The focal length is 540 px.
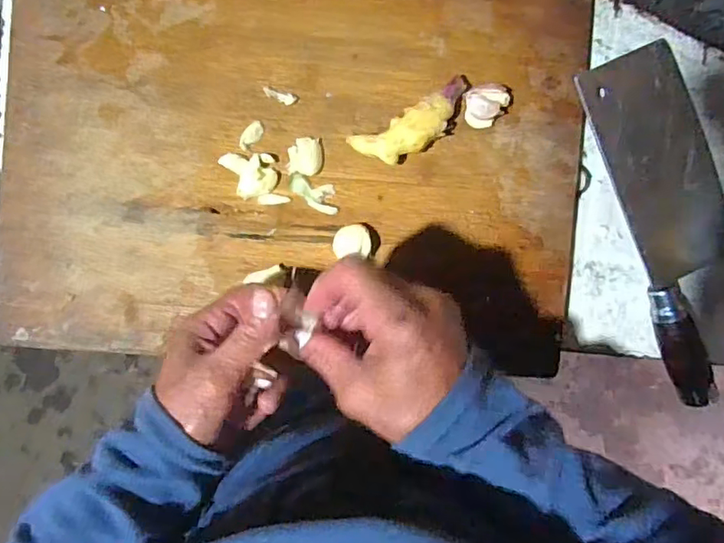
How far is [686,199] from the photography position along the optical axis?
1.554 ft

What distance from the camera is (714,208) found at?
48.7 centimetres

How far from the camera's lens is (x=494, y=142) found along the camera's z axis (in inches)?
17.05

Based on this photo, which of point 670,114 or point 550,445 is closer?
point 550,445

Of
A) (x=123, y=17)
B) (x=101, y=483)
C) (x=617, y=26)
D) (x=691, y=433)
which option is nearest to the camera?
(x=101, y=483)

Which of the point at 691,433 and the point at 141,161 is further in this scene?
the point at 691,433

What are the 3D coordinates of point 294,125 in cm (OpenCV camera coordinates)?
(-5.3, -11.5, 41.0)

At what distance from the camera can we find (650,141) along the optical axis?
1.496 feet

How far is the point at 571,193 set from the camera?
448 mm

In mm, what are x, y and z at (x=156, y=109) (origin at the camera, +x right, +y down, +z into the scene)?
(-159, -125, 395)

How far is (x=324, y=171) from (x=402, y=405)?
0.660 ft

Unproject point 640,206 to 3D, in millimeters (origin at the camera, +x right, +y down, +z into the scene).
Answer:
(228, -55, 458)

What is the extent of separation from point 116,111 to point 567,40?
36.4 centimetres

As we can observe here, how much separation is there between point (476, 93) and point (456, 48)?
4.1 cm

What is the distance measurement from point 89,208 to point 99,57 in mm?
115

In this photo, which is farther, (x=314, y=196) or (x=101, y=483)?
(x=314, y=196)

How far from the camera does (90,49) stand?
1.254ft

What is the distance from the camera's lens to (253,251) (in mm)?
419

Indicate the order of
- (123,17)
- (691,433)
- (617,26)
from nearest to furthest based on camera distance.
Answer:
(123,17), (617,26), (691,433)

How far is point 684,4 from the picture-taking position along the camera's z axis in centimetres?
44.5

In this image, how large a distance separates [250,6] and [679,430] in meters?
1.452

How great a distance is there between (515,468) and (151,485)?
0.661 feet

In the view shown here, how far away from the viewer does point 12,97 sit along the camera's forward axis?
37.4cm
